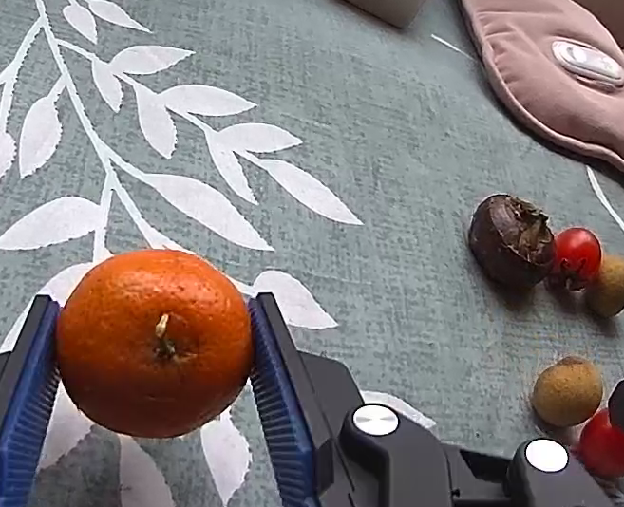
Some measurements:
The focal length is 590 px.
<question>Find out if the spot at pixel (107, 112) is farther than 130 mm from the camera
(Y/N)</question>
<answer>Y</answer>
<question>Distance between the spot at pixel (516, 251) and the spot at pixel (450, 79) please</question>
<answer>138 mm</answer>
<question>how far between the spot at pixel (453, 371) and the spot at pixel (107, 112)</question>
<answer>154 mm</answer>
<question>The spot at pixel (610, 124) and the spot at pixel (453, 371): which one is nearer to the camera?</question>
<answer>the spot at pixel (453, 371)</answer>
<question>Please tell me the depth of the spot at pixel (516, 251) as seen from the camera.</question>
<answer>224 mm</answer>
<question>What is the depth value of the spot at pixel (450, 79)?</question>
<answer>323 mm</answer>
